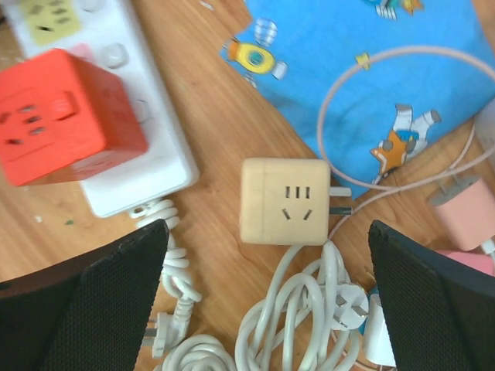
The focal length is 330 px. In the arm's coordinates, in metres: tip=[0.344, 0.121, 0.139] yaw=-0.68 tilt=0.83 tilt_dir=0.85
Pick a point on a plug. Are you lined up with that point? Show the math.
Plug: pixel (287, 191)
Spot straight below the gripper: (267, 210)
Error right in the picture ~ 0.012 m
Error up in the picture ~ 0.012 m
Picture right, in the arm's axes = (cos(yaw), sin(yaw)) = (cos(-0.68), sin(-0.68)) = (0.778, -0.629)
Picture up, in the arm's axes = (-sin(yaw), cos(yaw)) = (0.629, 0.778)
Move = error right * picture right + error up * picture up = 0.012 * (0.778, -0.629) + 0.012 * (0.629, 0.778) = (0.017, 0.002) m
New position = tip + move = (0.344, 0.121) + (0.017, 0.002) = (0.361, 0.123) m
Distance to move = sqrt(0.017**2 + 0.002**2) = 0.017 m
Lined up (within 0.02 m)? 0.017 < 0.02, so yes
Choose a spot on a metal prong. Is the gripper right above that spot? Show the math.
Metal prong: pixel (337, 210)
Spot straight below the gripper: (267, 210)
Error right in the picture ~ 0.053 m
Error up in the picture ~ -0.005 m
Picture right, in the arm's axes = (cos(yaw), sin(yaw)) = (cos(-0.68), sin(-0.68)) = (0.778, -0.629)
Picture up, in the arm's axes = (-sin(yaw), cos(yaw)) = (0.629, 0.778)
Move = error right * picture right + error up * picture up = 0.053 * (0.778, -0.629) + (-0.005) * (0.629, 0.778) = (0.038, -0.037) m
New position = tip + move = (0.344, 0.121) + (0.038, -0.037) = (0.382, 0.084) m
Distance to move = sqrt(0.038**2 + (-0.037)**2) = 0.053 m
Lined up (within 0.02 m)? 0.053 >= 0.02, so no
